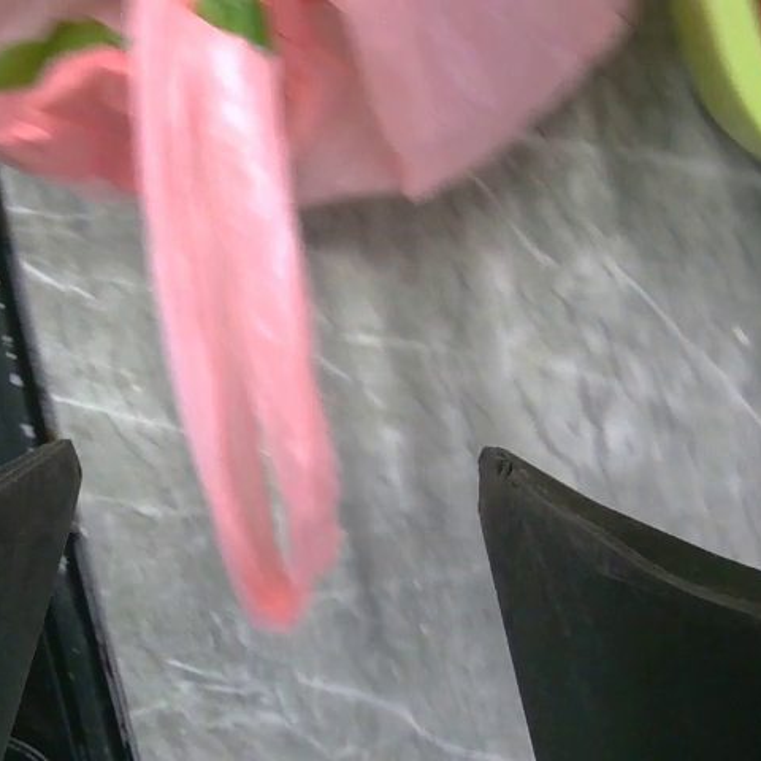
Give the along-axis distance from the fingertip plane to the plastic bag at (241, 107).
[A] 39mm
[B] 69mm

A

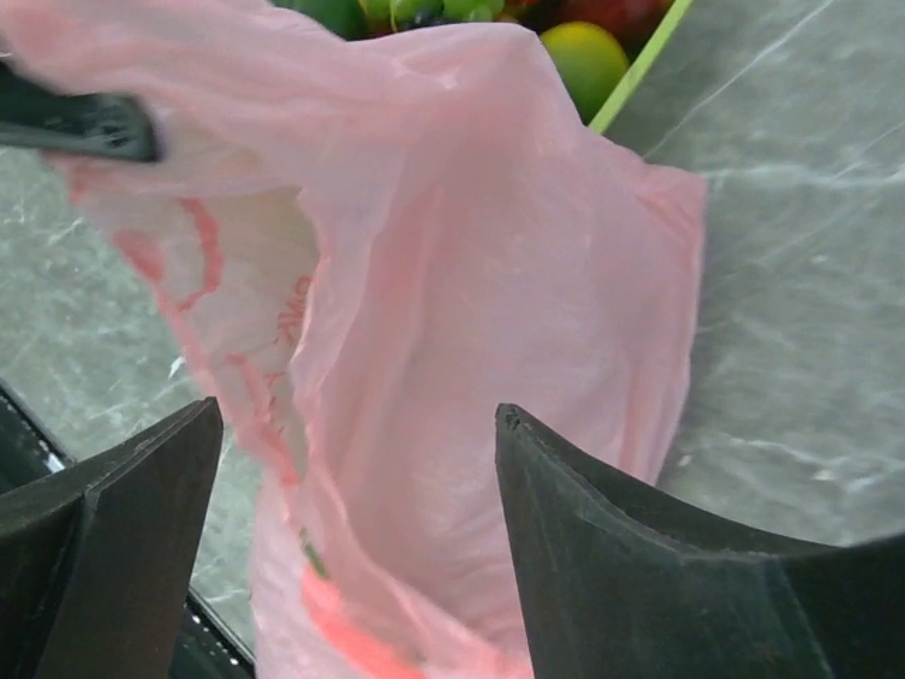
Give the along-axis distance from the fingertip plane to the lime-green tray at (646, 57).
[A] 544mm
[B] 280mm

B

